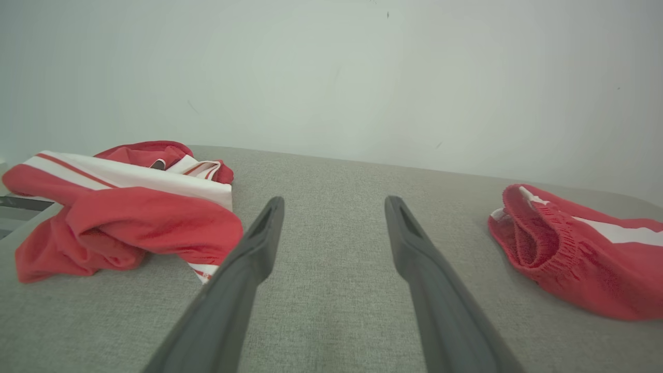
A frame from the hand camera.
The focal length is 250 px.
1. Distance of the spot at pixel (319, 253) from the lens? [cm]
23.8 cm
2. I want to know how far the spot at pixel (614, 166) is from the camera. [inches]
24.7 in
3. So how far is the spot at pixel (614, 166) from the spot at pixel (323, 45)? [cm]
80.4 cm
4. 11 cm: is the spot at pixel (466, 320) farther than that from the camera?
no
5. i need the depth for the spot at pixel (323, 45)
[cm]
50.2 cm
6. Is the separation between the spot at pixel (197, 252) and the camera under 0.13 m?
no
